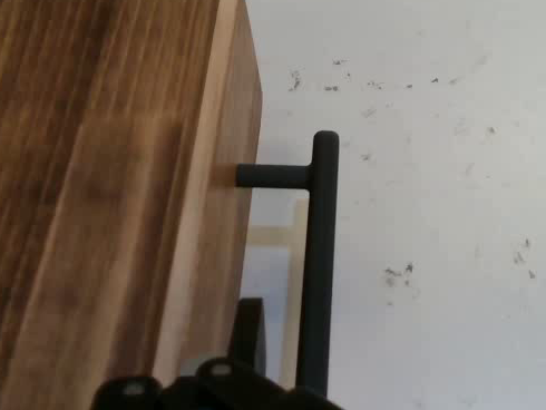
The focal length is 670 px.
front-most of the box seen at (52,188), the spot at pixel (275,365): box seen at (52,188)
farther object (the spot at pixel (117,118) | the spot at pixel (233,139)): spot at pixel (233,139)
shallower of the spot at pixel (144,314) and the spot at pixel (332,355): spot at pixel (144,314)
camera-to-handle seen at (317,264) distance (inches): 13.3
